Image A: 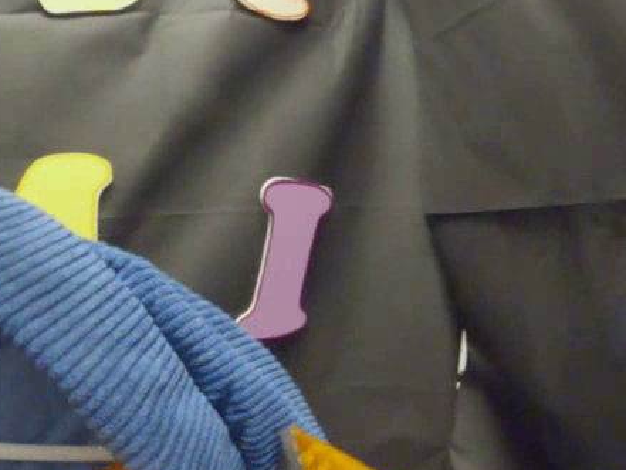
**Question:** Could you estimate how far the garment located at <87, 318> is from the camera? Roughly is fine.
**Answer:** 0.10 m.

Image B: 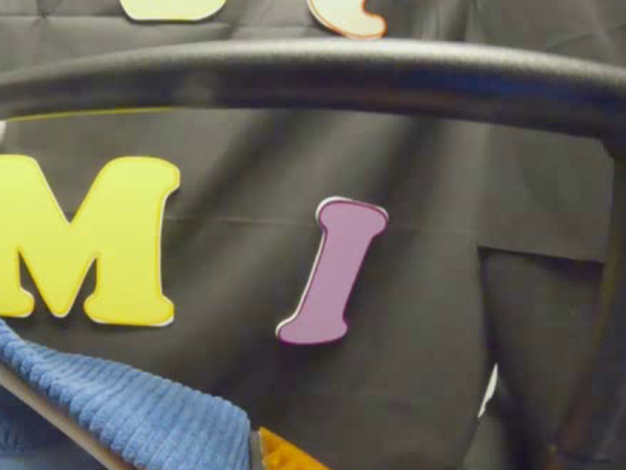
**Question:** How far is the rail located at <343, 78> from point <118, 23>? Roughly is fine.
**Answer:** 0.75 m.

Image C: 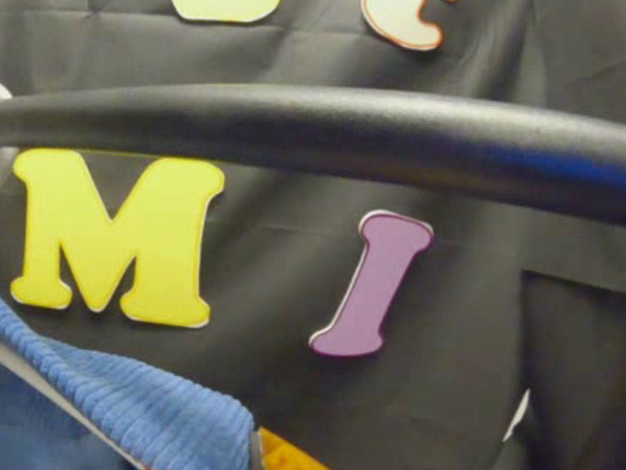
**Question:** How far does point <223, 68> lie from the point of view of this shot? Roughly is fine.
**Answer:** 0.68 m.

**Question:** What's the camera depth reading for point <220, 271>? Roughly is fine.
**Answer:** 0.72 m.

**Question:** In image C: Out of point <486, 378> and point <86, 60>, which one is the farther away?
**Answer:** Point <486, 378>.

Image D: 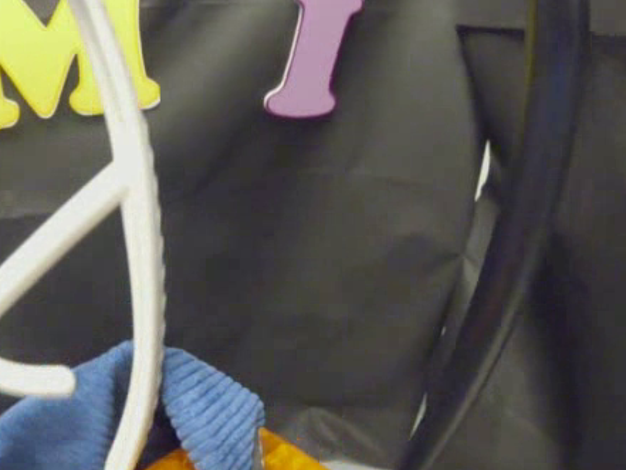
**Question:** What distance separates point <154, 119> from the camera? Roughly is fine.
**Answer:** 0.71 m.

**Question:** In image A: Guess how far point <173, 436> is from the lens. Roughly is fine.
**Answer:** 0.10 m.

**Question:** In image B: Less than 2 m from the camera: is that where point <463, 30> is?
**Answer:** Yes.

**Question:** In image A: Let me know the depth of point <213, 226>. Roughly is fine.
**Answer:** 0.67 m.

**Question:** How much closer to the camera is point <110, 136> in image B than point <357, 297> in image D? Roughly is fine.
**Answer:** 0.31 m.

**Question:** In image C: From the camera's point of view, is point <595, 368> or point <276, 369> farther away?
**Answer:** Point <276, 369>.

